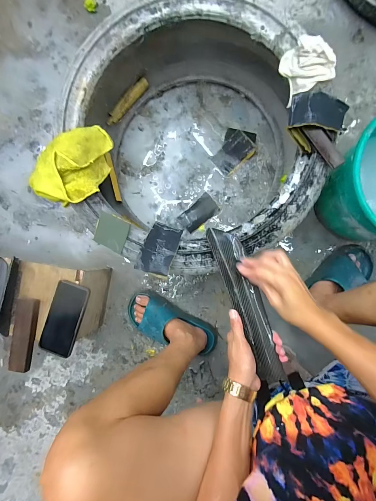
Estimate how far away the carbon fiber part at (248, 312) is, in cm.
46.7
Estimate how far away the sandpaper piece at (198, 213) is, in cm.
73.6
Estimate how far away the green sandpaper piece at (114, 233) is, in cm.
52.7
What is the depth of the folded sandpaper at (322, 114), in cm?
48.2
